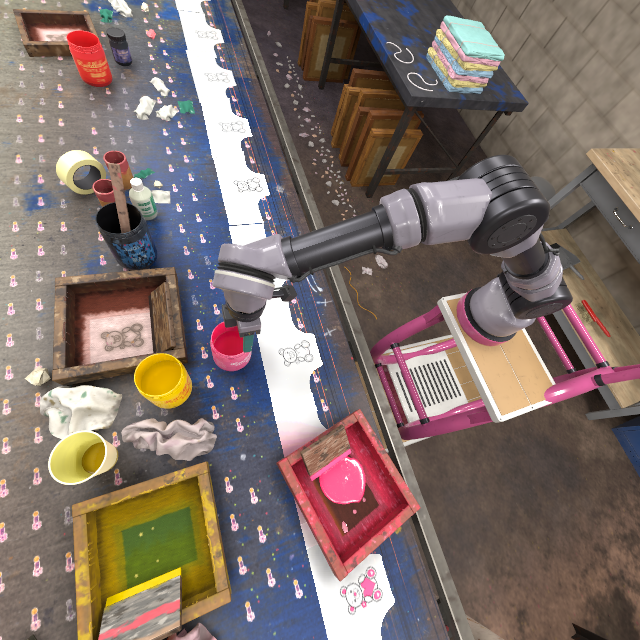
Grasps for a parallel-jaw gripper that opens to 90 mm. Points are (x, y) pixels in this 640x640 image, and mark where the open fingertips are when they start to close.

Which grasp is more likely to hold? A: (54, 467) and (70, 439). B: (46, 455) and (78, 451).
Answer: B

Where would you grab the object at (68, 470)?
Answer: [[97, 431], [100, 472]]

